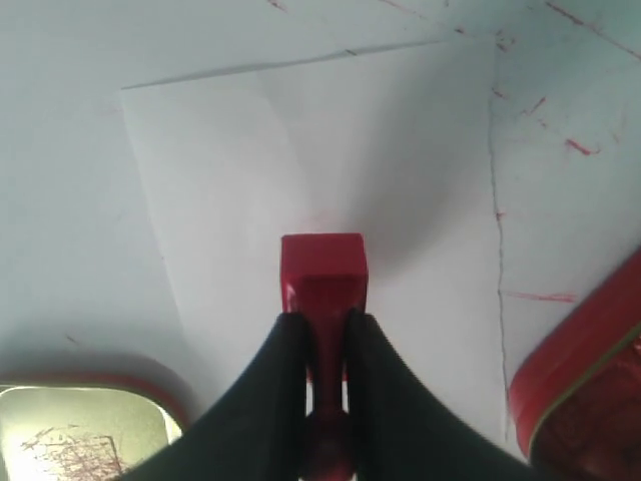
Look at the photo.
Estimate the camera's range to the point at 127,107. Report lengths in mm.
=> ~141 millimetres
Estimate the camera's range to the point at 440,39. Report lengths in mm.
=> ~133 millimetres
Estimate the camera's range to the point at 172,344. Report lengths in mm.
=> ~167 millimetres
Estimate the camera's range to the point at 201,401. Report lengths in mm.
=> ~174 millimetres
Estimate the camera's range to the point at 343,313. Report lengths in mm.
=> ~109 millimetres
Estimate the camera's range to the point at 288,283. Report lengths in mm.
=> ~110 millimetres
